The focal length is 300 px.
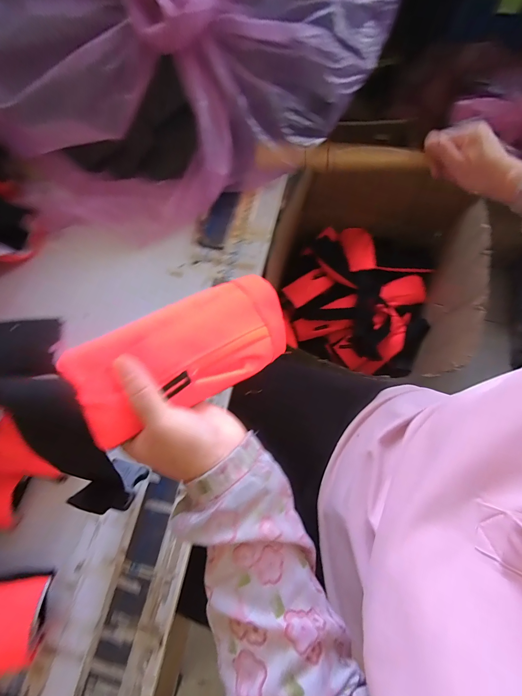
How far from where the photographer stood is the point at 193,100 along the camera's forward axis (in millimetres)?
408

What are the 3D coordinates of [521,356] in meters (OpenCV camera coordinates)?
(0.971, 0.031, 1.137)

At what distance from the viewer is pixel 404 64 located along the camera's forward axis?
3.738 feet

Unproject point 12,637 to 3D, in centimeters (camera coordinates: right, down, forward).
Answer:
(-25.2, 29.3, 30.9)

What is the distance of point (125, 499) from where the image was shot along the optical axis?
341 mm

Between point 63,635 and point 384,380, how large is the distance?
64.9 cm

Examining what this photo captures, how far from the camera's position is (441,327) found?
85.3 centimetres

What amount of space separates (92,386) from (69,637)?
0.35 metres

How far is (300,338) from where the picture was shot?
3.442 feet

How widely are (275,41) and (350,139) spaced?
1.02m

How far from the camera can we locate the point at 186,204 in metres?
0.48

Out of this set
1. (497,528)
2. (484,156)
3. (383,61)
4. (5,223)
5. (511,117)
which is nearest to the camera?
(497,528)

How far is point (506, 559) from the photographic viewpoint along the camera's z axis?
0.561 feet

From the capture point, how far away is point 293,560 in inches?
9.29

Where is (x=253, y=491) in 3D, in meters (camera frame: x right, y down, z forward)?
(-0.005, 0.104, 0.220)

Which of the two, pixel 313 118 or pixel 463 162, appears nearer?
pixel 463 162

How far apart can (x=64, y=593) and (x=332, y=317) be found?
0.89m

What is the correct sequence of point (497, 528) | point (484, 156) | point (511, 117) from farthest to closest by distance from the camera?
point (511, 117) → point (484, 156) → point (497, 528)

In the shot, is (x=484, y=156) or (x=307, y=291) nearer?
(x=484, y=156)

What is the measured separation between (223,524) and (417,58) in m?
1.59

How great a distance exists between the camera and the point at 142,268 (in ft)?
1.54

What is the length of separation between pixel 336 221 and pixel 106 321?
0.97 meters

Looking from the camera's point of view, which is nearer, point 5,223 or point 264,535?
point 264,535
